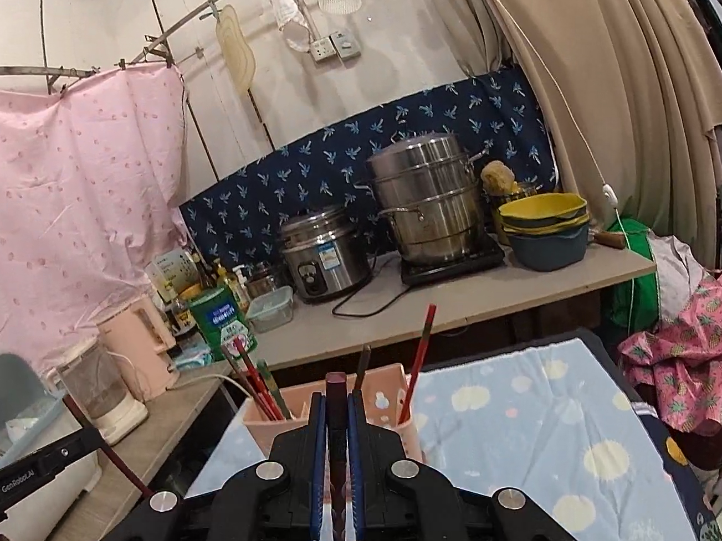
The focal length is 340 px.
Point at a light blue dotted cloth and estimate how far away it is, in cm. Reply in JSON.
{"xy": [543, 422], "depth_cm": 38.0}
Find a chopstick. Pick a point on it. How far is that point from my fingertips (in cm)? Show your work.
Where the fingertips would meet: at (341, 413), depth ≈ 12.9 cm
Chopstick: at (429, 317), depth ≈ 35.8 cm
Ahead = object depth − fingertip depth = 35.8 − 12.9 = 22.9 cm
Right of the fingertips ≈ 9.6 cm
Down from the fingertips ≈ -3.7 cm
Distance = √(ahead² + right² + down²) = √(22.9² + 9.6² + (-3.7)²) = 25.1 cm
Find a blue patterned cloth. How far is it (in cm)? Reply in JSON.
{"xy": [494, 114], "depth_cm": 91.3}
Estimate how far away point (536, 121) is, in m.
0.848
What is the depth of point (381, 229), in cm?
122.8
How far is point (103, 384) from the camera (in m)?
0.730
